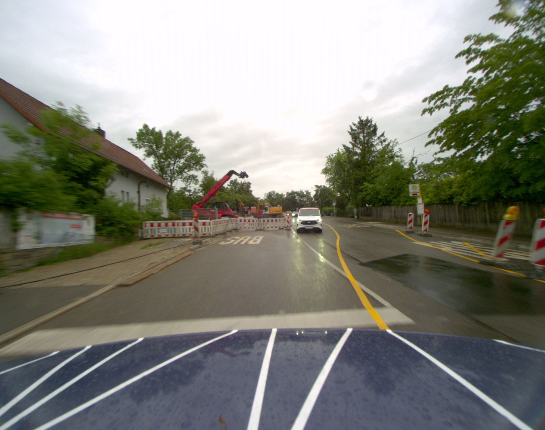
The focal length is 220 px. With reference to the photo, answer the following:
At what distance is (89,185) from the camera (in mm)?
8724

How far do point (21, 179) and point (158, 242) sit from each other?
22.2 feet

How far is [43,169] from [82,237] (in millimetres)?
2712

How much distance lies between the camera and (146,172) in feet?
63.7

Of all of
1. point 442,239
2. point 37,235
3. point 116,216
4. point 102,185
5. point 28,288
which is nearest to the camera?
point 28,288

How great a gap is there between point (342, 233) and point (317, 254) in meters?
8.28

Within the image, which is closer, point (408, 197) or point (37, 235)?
point (37, 235)

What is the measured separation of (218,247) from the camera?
11577 millimetres

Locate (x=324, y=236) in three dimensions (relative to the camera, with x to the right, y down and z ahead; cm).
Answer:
(353, 148, 1485)

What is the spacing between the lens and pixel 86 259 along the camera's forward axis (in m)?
8.15

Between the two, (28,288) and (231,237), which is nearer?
(28,288)

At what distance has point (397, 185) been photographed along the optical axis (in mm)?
20514

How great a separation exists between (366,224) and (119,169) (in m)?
21.7

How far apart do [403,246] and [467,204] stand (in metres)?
6.32

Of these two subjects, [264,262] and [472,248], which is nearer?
[264,262]

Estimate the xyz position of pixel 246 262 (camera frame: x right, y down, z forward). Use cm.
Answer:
(-90, 168, 787)

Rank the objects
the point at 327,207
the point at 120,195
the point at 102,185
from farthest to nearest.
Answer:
the point at 327,207
the point at 120,195
the point at 102,185

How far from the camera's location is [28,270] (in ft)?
21.3

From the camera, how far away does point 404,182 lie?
1973 cm

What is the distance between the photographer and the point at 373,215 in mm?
26972

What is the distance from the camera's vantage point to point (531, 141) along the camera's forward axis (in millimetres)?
10482

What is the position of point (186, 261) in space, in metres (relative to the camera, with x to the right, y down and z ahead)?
(-3.16, 1.74, 8.26)

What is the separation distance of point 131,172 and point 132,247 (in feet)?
22.9
